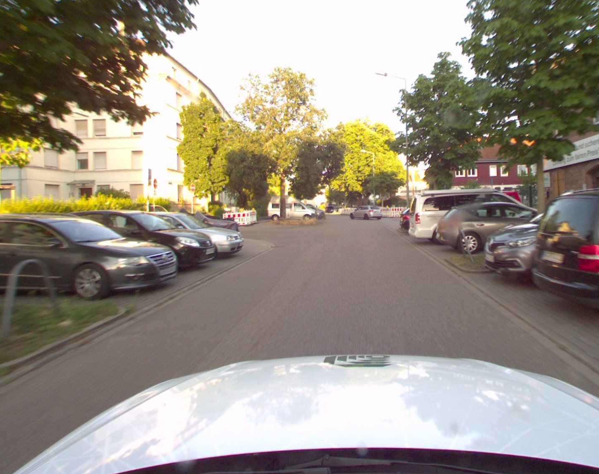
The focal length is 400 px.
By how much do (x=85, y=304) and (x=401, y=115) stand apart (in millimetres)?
18216

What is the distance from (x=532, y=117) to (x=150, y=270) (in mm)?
8526

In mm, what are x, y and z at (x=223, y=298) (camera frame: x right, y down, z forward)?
(-1247, 1019, 7285)

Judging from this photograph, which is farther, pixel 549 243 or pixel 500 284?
pixel 500 284

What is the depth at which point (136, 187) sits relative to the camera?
3939 cm

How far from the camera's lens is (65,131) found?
8.52 meters

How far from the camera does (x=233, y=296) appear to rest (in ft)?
24.5

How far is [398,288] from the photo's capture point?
23.6 ft

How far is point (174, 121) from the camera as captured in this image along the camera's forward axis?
40.2 meters

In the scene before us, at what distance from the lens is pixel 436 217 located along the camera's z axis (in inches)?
548

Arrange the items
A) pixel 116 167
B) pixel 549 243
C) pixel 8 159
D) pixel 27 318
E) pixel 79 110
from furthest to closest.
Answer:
pixel 116 167 → pixel 8 159 → pixel 79 110 → pixel 27 318 → pixel 549 243

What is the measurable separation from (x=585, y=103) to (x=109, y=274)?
9.70 m

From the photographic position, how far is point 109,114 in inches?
326

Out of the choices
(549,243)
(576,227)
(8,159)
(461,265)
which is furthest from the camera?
(8,159)

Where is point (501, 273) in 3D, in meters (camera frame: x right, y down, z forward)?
(3.58, 0.64, 6.79)

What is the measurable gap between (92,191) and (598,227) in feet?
138

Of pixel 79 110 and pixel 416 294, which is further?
pixel 79 110

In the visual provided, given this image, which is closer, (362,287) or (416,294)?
(416,294)

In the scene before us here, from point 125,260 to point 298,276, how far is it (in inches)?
131

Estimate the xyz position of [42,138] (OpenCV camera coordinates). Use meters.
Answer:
(-4.77, -1.87, 8.20)

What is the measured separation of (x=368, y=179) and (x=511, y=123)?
55.9 meters

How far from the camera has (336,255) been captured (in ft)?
40.4

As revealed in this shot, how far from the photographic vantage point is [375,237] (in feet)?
60.4
